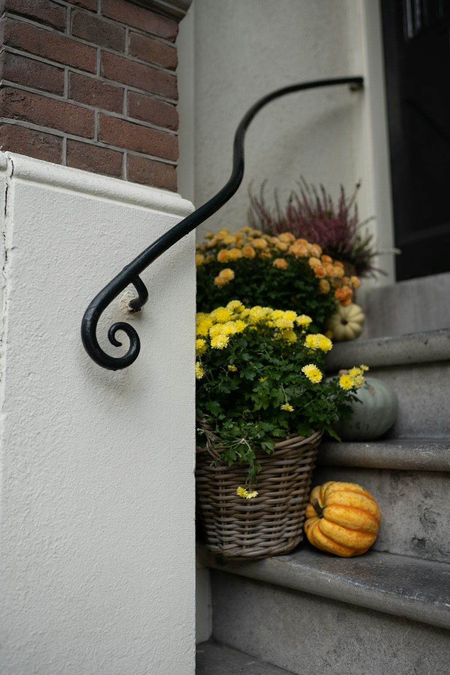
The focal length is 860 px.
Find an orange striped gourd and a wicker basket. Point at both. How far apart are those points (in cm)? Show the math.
Orange striped gourd: at (342, 518), depth ≈ 181.8 cm
Wicker basket: at (260, 511), depth ≈ 184.2 cm
Difference in the image plane ≈ 17.2 cm
Depth difference = 184.2 − 181.8 = 2.4 cm
Straight-line distance = √(difference in the image plane² + depth difference²) = √(17.2² + 2.4²) = 17.4 cm
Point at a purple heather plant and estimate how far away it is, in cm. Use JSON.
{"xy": [320, 225], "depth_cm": 256.5}
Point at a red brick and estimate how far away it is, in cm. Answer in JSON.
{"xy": [137, 137], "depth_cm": 180.5}
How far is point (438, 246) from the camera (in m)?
2.874
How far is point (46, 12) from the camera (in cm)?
170.9
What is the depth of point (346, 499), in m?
1.842
